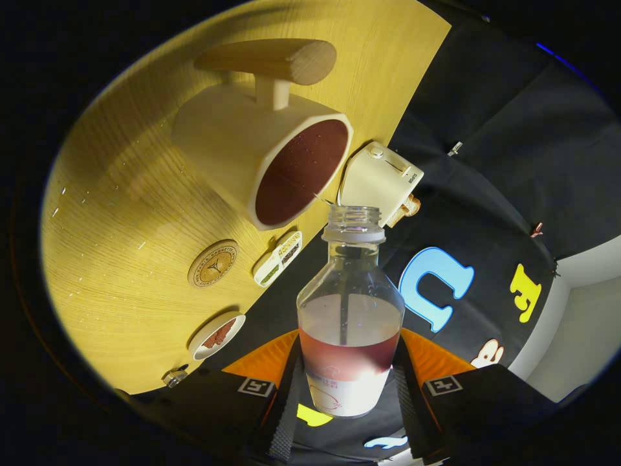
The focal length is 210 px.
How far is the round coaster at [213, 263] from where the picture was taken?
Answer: 0.278 metres.
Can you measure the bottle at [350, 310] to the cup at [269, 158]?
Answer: 0.083 metres.
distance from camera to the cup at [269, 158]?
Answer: 0.079 metres.
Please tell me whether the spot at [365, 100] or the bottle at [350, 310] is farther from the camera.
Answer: The spot at [365, 100].
